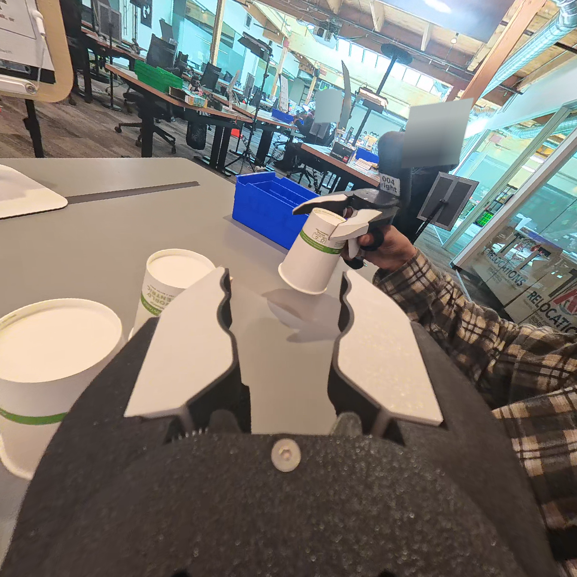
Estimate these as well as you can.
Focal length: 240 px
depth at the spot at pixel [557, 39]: 106.7 inches
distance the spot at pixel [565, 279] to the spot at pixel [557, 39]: 110.2 inches
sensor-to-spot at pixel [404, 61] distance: 111.3 inches
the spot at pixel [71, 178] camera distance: 18.9 inches
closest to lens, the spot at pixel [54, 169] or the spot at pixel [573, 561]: The spot at pixel [573, 561]
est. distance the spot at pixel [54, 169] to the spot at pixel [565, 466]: 34.5 inches
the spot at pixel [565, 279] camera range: 85.9 inches
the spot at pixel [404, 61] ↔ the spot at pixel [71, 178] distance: 150.5 inches
